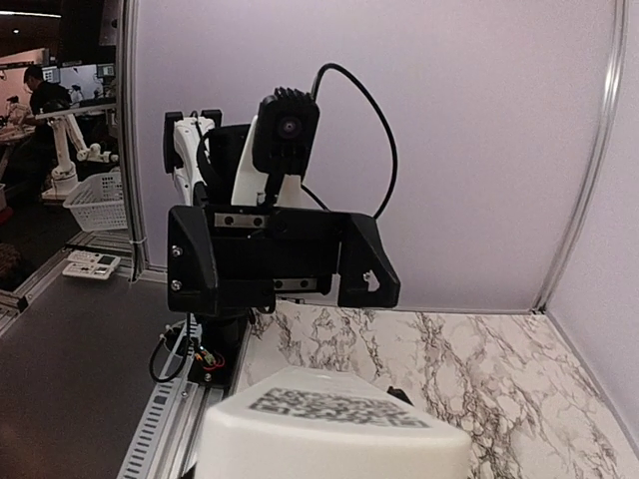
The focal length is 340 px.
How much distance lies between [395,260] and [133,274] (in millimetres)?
592

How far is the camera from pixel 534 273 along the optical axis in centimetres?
76.2

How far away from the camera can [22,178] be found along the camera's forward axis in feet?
7.429

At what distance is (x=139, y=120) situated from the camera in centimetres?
60.9

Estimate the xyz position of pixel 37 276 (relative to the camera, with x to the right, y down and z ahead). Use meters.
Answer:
(-0.668, 0.096, 0.650)

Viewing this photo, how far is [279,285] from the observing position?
9.55 inches

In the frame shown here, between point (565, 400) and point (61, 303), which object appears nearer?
point (565, 400)

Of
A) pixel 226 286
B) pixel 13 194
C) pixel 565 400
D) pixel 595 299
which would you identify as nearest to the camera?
pixel 226 286

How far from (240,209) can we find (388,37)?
50.3 centimetres

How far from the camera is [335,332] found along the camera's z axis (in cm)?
63.4

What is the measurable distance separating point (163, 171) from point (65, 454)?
55.2cm

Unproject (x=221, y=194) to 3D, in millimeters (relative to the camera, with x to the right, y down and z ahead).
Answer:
(-82, -39, 304)

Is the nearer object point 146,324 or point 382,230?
point 146,324

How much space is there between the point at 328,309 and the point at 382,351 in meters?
0.149

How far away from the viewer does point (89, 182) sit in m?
0.952

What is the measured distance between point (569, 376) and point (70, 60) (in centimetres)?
127.1

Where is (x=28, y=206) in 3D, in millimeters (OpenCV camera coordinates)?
(-2549, -281, 2362)

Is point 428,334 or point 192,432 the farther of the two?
point 428,334

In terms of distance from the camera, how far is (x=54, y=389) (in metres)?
0.409

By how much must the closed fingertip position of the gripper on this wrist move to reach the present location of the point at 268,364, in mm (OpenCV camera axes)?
(-75, 161, 450)

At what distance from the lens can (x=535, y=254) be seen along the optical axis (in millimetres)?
741

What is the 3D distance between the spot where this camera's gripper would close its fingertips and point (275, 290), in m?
0.147

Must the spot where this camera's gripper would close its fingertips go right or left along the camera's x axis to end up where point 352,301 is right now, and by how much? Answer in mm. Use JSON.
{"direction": "right", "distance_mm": 25}

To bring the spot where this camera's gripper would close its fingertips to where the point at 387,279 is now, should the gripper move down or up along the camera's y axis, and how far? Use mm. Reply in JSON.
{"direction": "up", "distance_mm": 27}

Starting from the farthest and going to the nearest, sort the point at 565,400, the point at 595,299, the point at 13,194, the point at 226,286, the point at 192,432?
the point at 13,194 → the point at 595,299 → the point at 565,400 → the point at 192,432 → the point at 226,286

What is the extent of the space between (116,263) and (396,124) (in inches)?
26.91

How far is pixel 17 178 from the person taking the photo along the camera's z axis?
222.0 centimetres
